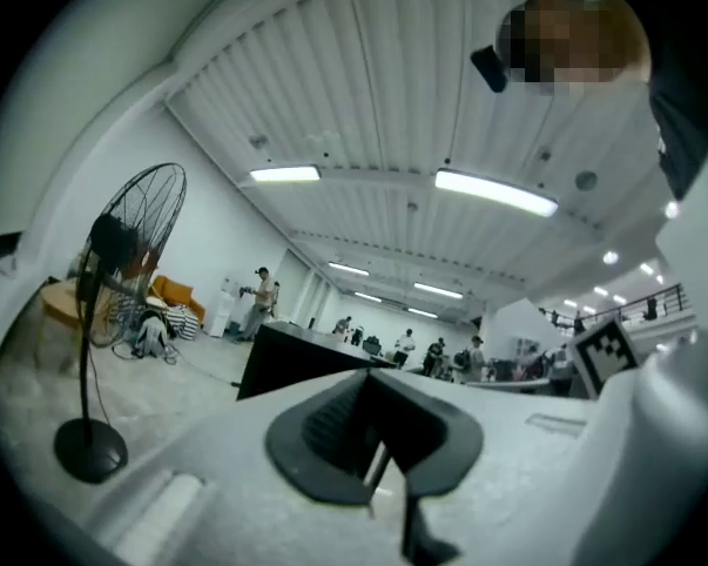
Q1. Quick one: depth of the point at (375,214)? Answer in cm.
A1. approximately 317.0 cm

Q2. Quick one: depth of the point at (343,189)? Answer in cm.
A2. approximately 280.6 cm

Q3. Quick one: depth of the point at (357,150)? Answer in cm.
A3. approximately 199.6 cm

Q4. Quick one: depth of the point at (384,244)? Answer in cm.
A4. approximately 412.5 cm

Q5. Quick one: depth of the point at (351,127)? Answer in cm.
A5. approximately 169.0 cm

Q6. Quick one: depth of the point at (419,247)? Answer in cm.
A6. approximately 368.8 cm

